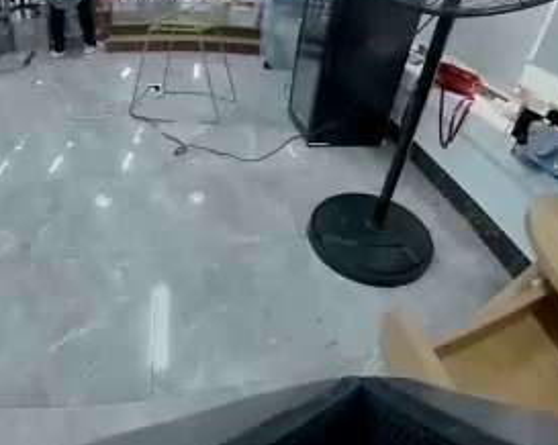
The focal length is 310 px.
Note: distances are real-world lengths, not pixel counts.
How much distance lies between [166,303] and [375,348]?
504 mm

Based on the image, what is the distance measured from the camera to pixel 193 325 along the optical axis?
0.69 meters

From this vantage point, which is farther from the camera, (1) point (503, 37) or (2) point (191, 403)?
(1) point (503, 37)

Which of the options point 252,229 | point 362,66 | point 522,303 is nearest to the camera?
point 522,303

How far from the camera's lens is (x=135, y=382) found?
578 mm

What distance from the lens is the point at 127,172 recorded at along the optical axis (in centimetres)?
114.5

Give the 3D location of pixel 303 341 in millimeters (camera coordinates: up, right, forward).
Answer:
(-271, 49, 672)

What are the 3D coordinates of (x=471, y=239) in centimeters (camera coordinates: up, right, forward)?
(-6.4, 70.8, 99.6)

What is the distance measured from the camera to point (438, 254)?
3.033 feet

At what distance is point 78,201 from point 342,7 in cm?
116.0

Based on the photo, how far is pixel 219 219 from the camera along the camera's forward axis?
981 millimetres

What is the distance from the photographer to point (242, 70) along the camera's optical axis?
7.723 ft

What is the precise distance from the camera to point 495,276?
0.85m

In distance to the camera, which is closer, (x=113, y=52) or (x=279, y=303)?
(x=279, y=303)

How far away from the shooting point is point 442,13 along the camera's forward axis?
18.13 inches

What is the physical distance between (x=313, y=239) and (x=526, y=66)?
107.2cm

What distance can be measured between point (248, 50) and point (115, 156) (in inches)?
86.06

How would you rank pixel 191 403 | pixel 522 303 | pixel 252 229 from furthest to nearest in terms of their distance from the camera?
pixel 252 229 > pixel 191 403 > pixel 522 303

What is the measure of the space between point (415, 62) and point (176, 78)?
5.096ft

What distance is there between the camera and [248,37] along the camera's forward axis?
293.6 cm

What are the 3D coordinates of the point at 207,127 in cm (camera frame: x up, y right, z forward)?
(45.3, -35.1, 148.1)

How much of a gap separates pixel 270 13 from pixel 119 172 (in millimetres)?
1874

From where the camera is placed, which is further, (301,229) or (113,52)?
(113,52)
